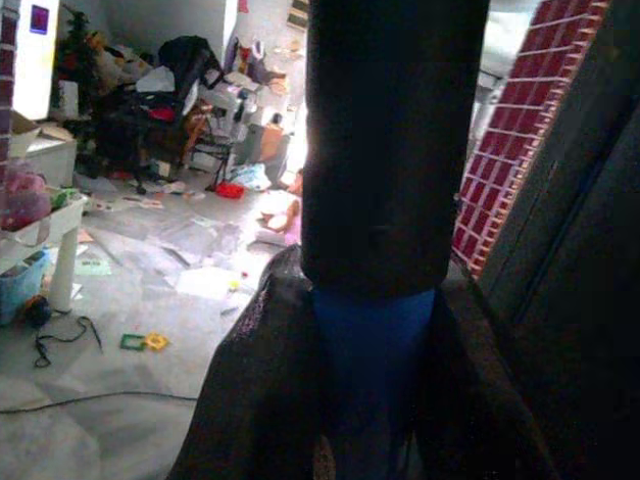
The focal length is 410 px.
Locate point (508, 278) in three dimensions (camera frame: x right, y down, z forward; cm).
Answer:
(32.0, 6.5, 70.1)

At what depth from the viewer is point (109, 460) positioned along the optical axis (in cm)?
84.3

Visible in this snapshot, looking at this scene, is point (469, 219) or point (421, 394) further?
point (469, 219)

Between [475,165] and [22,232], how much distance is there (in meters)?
0.920

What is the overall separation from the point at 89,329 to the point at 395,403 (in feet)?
4.257

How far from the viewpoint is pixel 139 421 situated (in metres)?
0.942

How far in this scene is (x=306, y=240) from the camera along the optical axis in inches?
2.63

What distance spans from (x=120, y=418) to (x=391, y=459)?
103.6cm

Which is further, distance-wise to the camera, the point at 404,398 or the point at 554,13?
the point at 554,13

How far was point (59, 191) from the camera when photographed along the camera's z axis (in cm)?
108.9

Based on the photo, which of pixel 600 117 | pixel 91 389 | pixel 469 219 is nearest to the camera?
pixel 600 117

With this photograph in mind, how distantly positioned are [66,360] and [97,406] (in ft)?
0.585

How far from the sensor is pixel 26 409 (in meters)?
0.885

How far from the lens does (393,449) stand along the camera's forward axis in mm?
76

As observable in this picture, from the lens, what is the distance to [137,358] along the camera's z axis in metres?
1.120

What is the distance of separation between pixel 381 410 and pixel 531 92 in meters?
0.722

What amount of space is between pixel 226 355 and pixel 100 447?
39.38 inches

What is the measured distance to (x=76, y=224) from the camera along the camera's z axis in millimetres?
1128

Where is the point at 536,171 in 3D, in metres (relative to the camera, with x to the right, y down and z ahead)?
(0.335, -0.107, 0.640)

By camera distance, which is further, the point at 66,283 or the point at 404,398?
the point at 66,283

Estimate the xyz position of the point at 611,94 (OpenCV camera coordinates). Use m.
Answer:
(0.409, -0.204, 0.578)

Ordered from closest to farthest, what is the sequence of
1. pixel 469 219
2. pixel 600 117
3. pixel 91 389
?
pixel 600 117, pixel 469 219, pixel 91 389

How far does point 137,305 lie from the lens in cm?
134.9
